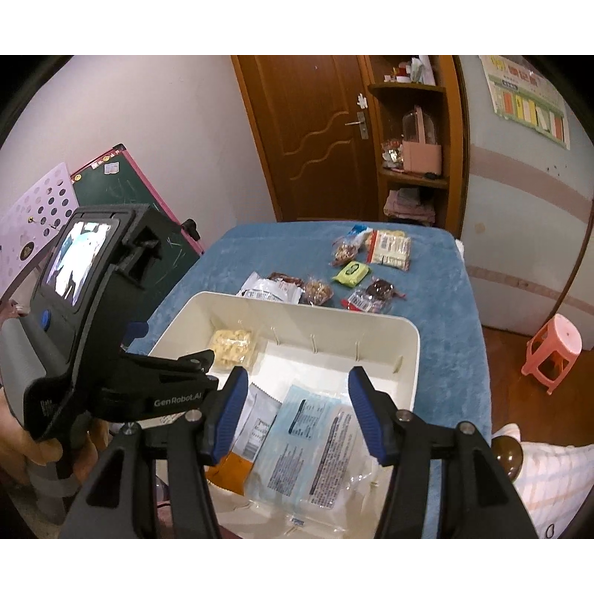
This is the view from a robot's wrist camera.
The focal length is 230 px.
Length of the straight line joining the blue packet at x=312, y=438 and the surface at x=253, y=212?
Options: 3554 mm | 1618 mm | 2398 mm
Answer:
1618 mm
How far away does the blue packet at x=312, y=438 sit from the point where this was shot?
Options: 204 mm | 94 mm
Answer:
204 mm
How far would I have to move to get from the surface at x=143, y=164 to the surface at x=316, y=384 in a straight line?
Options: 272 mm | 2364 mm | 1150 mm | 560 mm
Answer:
1150 mm
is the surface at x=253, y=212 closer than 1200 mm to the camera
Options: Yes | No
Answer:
No
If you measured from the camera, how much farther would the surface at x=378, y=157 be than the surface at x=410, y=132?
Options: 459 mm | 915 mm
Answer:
459 mm
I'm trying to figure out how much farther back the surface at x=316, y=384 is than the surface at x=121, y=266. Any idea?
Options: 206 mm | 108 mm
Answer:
206 mm
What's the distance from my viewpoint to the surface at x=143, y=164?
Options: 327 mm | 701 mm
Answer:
701 mm
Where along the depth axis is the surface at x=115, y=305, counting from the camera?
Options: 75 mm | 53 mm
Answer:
75 mm
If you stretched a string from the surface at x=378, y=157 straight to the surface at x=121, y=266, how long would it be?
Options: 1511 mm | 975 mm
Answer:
1511 mm
